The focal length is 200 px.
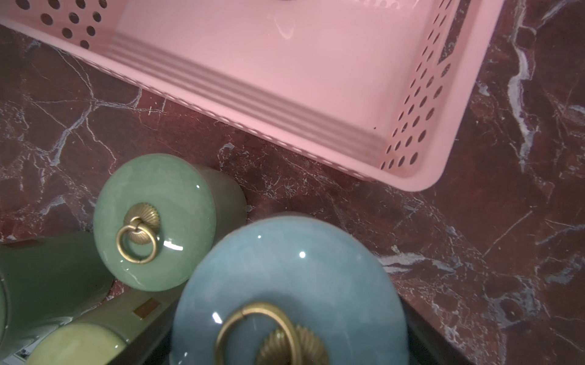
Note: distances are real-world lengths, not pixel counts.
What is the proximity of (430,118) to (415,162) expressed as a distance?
30 millimetres

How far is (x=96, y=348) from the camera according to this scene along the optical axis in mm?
121

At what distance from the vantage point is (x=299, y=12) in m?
0.216

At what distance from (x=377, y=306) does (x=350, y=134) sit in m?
0.164

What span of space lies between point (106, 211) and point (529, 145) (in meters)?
0.352

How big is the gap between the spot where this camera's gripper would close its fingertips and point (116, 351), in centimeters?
11.4

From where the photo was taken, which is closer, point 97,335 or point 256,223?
point 256,223

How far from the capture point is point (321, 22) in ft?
0.702

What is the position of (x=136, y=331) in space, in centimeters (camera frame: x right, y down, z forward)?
(-9.9, 9.3, 13.5)

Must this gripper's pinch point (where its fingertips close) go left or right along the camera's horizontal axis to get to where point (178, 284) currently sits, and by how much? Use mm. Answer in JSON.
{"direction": "left", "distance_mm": 66}

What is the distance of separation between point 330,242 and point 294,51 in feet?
0.673

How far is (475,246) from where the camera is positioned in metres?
0.193

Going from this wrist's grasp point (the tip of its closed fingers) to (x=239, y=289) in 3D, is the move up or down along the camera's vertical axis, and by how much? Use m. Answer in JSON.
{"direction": "up", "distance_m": 0.018}

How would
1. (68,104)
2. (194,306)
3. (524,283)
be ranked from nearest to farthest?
(194,306) → (524,283) → (68,104)

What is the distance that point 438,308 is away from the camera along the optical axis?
19.2 cm

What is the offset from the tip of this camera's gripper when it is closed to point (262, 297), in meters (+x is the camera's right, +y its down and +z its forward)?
(-0.008, -0.017, -0.032)

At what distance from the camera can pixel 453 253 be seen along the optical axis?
19.4 centimetres

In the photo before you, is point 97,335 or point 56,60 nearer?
point 97,335

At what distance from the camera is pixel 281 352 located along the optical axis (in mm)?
58

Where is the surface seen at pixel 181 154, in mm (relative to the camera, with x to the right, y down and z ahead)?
(-113, -25, 219)

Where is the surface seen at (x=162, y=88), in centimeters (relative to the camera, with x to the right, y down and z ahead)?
(-8.2, -5.6, 13.5)

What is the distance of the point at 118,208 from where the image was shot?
0.404 feet

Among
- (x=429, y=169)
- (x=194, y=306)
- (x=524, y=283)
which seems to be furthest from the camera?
(x=524, y=283)

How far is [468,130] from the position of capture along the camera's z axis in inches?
7.89

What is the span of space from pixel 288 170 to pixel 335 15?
0.520ft

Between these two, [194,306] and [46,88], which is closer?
[194,306]

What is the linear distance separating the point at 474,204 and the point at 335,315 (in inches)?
8.34
